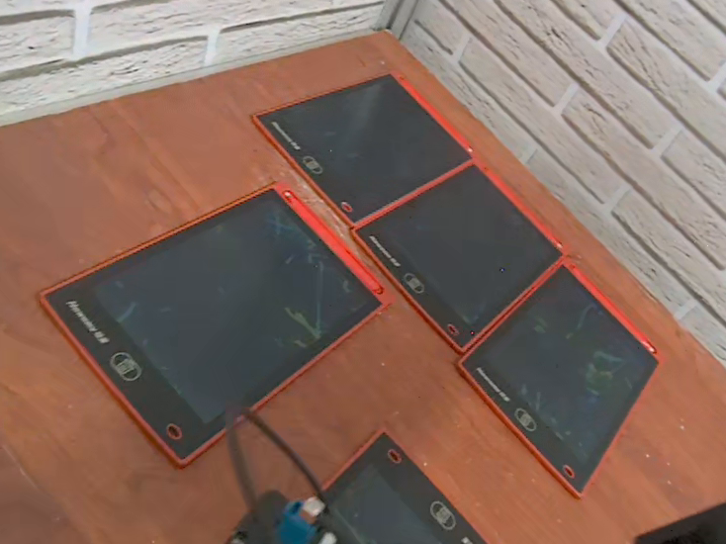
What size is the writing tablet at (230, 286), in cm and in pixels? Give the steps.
Real size ≈ 21.0 cm
Edges: (107, 385), (317, 218)
Size in pixels = √((317 - 107)² + (385 - 218)²) = 268 px
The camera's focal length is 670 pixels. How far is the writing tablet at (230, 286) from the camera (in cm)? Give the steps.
Distance = focal length · real size / size in pixels = 670 · 21.0 / 268 = 52.5 cm
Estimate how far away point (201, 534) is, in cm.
39.5
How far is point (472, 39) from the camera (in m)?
0.80
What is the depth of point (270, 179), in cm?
58.7
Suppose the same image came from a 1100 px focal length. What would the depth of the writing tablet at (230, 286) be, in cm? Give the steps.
Distance = focal length · real size / size in pixels = 1100 · 21.0 / 268 = 86.2 cm
